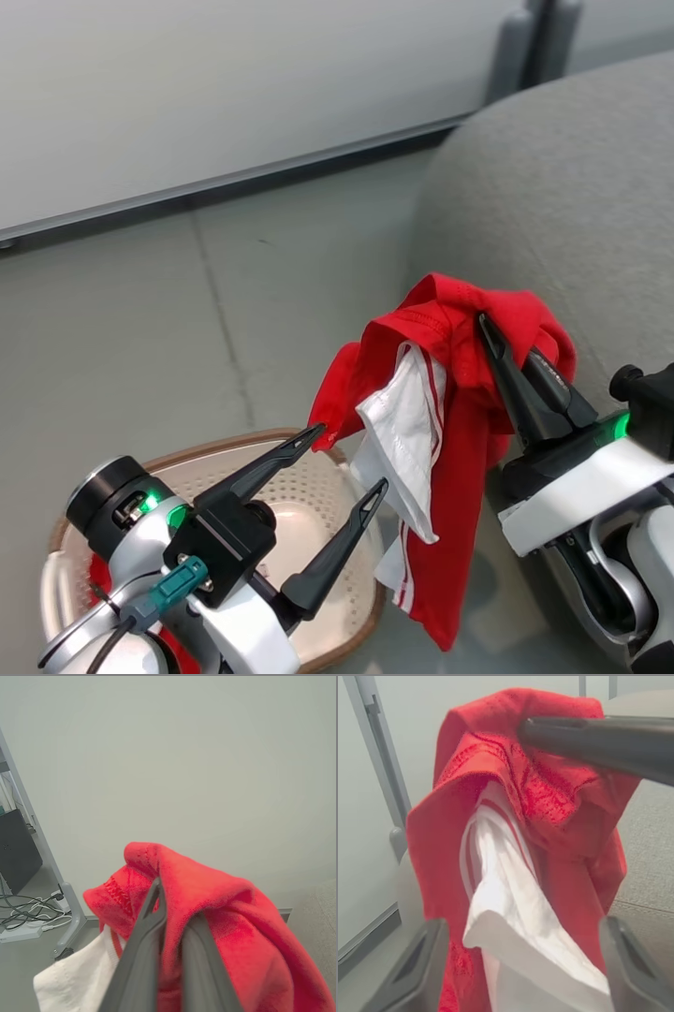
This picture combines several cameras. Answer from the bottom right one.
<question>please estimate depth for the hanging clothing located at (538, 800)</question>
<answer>6.5 inches</answer>
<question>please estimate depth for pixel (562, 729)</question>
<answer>6.2 inches</answer>
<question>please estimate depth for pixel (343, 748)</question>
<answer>30.3 inches</answer>
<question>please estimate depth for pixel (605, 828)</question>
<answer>6.6 inches</answer>
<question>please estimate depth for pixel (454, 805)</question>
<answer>6.1 inches</answer>
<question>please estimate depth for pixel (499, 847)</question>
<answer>6.1 inches</answer>
